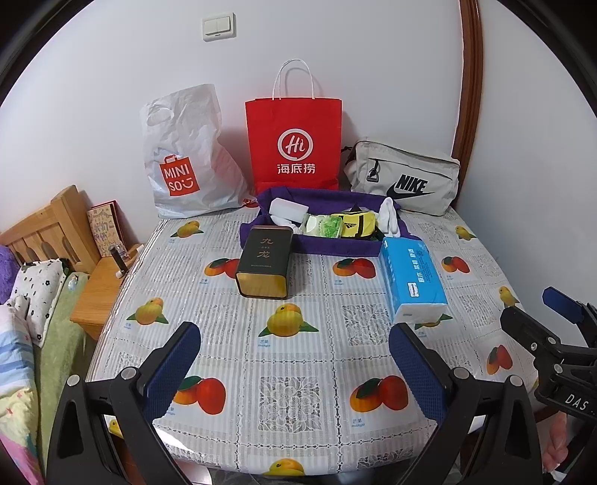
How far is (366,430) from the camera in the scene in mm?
219

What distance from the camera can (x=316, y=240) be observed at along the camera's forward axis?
0.437 m

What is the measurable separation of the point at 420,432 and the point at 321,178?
0.584 metres

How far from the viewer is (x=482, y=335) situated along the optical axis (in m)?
0.297

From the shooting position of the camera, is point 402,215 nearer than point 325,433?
No

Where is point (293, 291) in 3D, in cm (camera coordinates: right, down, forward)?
(-0.2, 5.5, 39.2)

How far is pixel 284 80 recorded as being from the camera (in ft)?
1.617

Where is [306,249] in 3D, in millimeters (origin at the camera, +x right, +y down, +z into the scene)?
(24, -20, 452)

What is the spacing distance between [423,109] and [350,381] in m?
0.794

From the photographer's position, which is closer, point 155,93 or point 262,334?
point 262,334

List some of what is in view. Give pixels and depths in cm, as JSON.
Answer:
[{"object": "yellow-black pouch", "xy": [358, 224], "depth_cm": 47.5}, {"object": "grey Nike bag", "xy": [405, 179], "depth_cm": 53.9}, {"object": "white block", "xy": [288, 210], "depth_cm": 49.8}, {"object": "green packet", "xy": [324, 226], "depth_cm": 45.9}, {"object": "blue tissue pack", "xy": [412, 278], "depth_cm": 32.9}, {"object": "white sock", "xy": [389, 216], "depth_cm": 46.1}]

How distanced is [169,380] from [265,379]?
9.22 inches

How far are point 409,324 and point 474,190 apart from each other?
2.117 ft

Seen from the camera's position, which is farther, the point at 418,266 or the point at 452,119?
the point at 452,119

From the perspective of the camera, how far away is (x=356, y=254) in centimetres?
44.8

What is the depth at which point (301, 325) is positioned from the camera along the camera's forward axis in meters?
0.341

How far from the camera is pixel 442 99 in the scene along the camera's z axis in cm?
51.3

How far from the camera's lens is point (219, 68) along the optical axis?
17.45 inches
